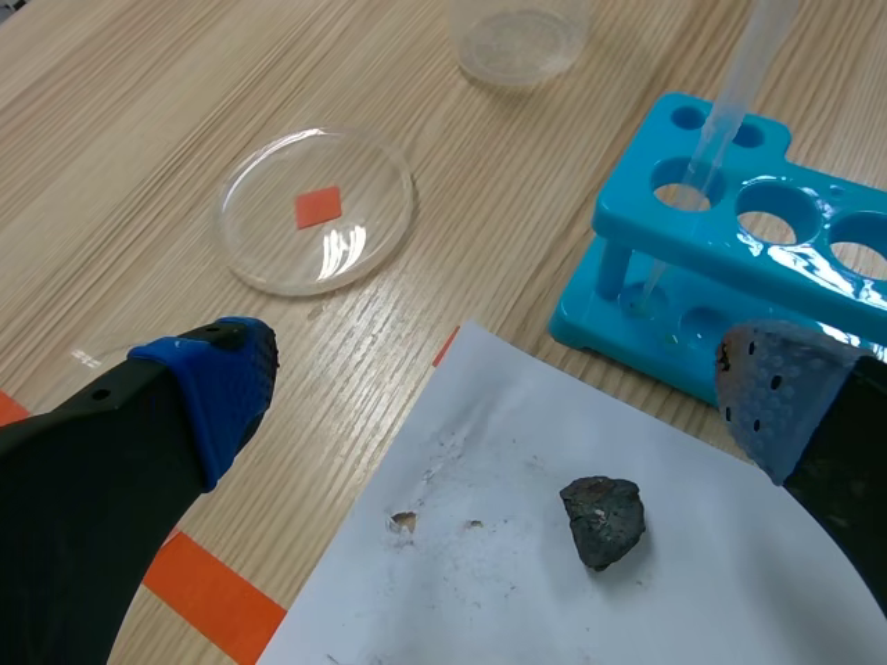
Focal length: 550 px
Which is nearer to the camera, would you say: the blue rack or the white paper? the blue rack
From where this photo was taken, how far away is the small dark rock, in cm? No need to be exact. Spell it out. sixteen centimetres
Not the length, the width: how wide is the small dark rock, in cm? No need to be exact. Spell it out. two centimetres
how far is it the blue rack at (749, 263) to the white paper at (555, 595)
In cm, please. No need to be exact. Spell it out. eleven centimetres
